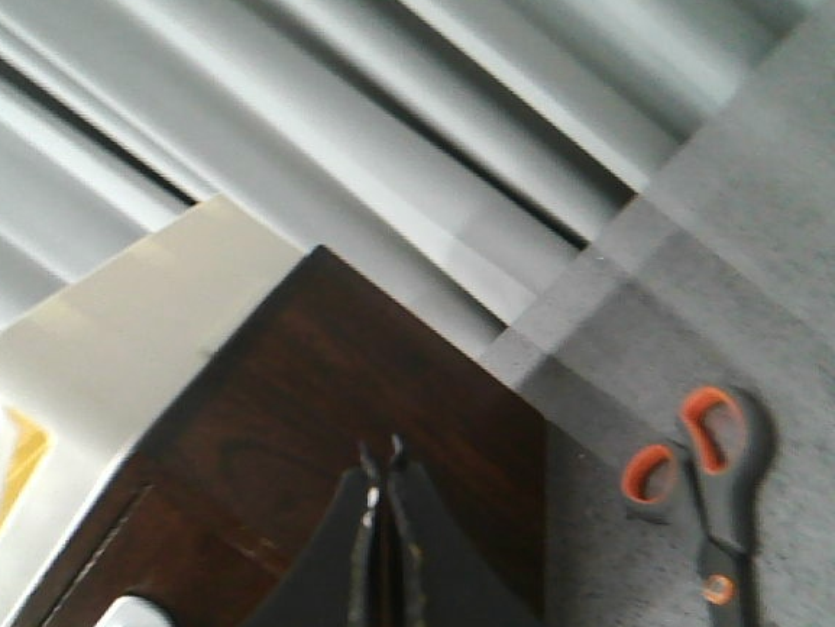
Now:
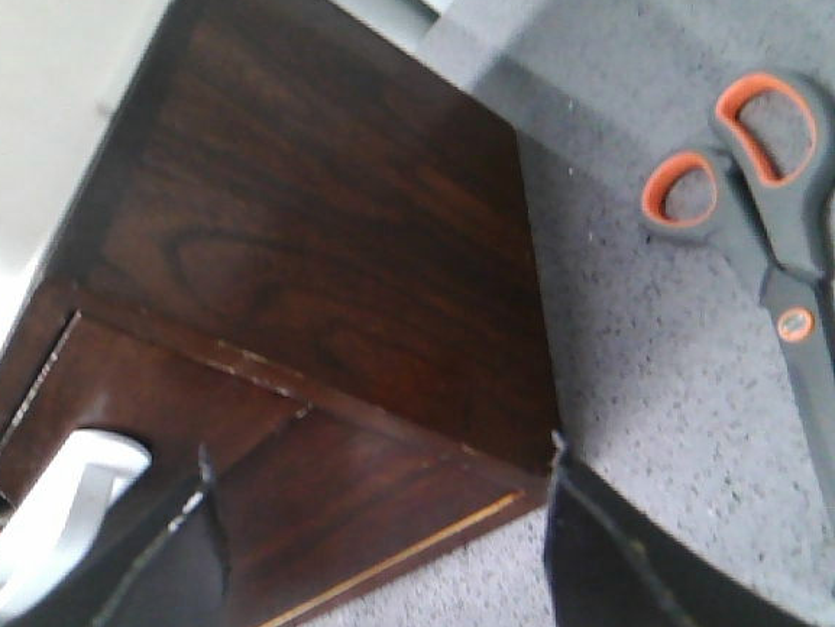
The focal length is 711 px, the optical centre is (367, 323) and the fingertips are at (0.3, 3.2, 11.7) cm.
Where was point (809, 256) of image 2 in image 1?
[732, 533]
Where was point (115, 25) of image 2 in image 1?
[228, 301]
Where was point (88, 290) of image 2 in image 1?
[161, 469]
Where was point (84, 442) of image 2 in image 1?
[125, 608]
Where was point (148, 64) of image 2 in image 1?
[245, 327]
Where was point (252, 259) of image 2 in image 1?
[286, 472]
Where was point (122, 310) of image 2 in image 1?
[180, 489]
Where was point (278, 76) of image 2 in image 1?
[342, 348]
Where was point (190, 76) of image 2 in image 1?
[274, 339]
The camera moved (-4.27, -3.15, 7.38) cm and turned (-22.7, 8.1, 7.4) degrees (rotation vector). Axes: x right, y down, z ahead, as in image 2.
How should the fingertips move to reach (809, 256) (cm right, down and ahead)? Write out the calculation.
In image 1: (732, 533)
Lens distortion: small
Without the rotation = (732, 533) rotated by (22.7, -8.1, -7.4) degrees = (610, 203)
Shift in x = 610 - 809 = -199 px
Pixels from centre = 610 - 367 = 243 px
Depth = (focal length * move right - pixels from centre * move ahead) / shift = (711 * (-4.27) - 243 * 7.38) / (-199) = (-3035.97 - 1793.34) / (-199) = -4829.31 / (-199) = 24.3 cm
Right of the camera ≈ 14.9 cm
Down from the camera ≈ -2.3 cm
Offset = (right, down, depth) - fingertips = (14.9, -2.3, 24.3) - (0.3, 3.2, 11.7) = (14.6, -5.5, 12.6) cm
Would the fingertips close on that exact spot? no
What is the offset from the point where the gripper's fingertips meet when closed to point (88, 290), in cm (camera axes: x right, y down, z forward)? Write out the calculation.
In image 1: (161, 469)
Lens distortion: small
Without the rotation = (161, 469) rotated by (22.7, -8.1, -7.4) degrees = (51, 218)
Shift in y = 218 - 290 = -72 px
Pixels from centre = 218 - 323 = -105 px
Depth = (focal length * move down - pixels from centre * move ahead) / shift = (711 * (-3.15) - (-105) * 7.38) / (-72) = (-2239.65 - (-774.9)) / (-72) = -1464.75 / (-72) = 20.3 cm
Right of the camera = (x - centre x) * depth / focal length = (88 - 367) * 20.3 / 711 = -8.0 cm
Down from the camera = (y - centre y) * depth / focal length = (290 - 323) * 20.3 / 711 = -0.9 cm
Offset = (right, down, depth) - fingertips = (-8.0, -0.9, 20.3) - (0.3, 3.2, 11.7) = (-8.3, -4.1, 8.6) cm
Would the fingertips close on that exact spot? no
